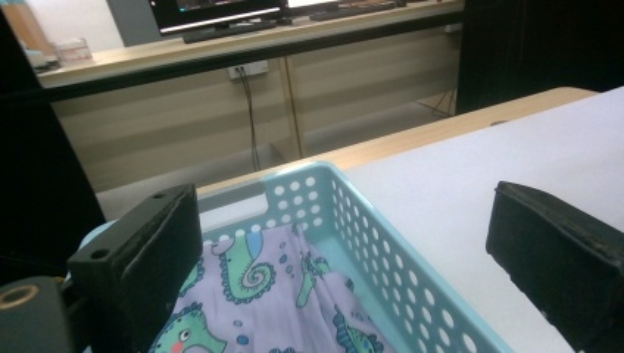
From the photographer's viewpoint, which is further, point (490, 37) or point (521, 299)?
point (490, 37)

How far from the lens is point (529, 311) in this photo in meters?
0.237

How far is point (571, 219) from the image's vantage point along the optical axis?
0.068 m

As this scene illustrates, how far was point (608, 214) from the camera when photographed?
1.019 feet

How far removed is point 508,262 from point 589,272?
0.87 inches

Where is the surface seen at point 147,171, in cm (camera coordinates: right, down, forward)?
(-71.4, -2.1, 138.0)

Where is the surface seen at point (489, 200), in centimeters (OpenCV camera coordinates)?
(19.5, 2.7, 35.1)

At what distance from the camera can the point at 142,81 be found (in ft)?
3.014

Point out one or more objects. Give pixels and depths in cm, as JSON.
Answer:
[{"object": "cloth", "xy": [258, 287], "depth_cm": 25.5}]

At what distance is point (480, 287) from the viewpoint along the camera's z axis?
0.850 ft

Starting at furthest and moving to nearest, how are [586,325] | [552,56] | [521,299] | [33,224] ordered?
[552,56], [33,224], [521,299], [586,325]

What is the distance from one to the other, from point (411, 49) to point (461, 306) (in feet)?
5.592

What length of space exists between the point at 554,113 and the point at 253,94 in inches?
45.05

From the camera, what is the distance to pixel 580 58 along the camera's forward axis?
115.4 cm

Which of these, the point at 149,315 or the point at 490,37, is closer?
the point at 149,315

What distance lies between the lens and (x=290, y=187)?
296 millimetres

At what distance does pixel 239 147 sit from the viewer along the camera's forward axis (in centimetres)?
148.9

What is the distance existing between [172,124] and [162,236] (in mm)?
1397
